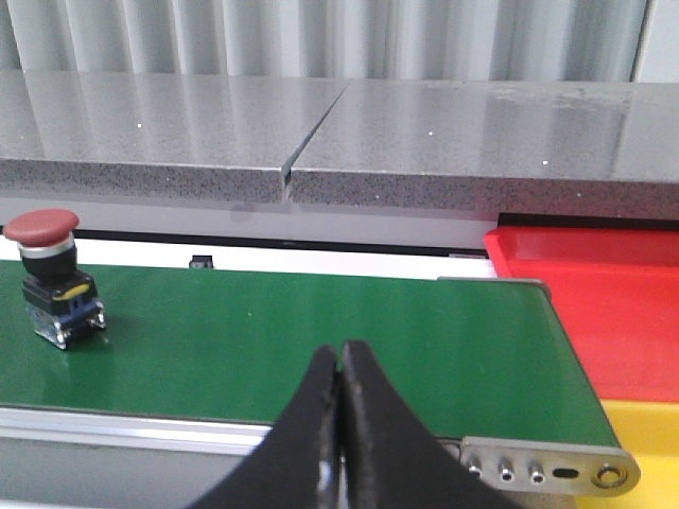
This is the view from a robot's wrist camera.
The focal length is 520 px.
[request] Can you measure the spot at (125, 374) to the red tray located at (594, 298), in cm? No need to be exact.
[reply] 41 cm
